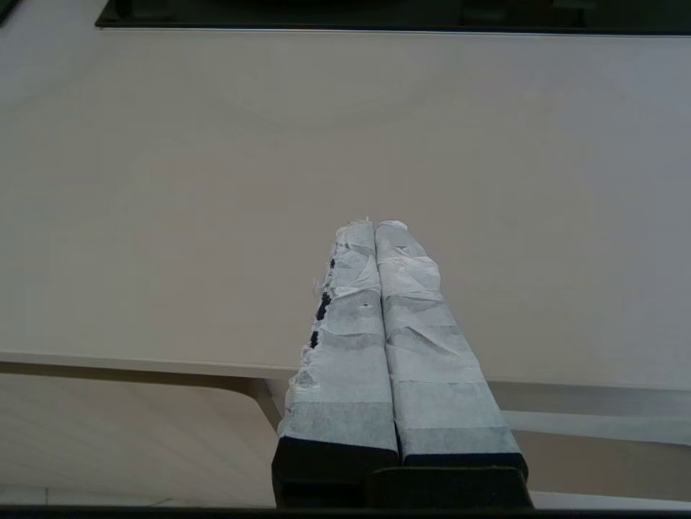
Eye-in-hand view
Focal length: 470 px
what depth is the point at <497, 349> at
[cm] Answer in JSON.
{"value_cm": 23.1}
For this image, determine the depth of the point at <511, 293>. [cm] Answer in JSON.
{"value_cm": 24.9}
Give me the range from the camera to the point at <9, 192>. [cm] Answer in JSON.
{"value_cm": 29.3}
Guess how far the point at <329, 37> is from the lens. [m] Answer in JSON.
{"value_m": 0.378}
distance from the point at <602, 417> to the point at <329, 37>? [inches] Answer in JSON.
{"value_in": 12.9}
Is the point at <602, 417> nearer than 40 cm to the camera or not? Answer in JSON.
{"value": true}
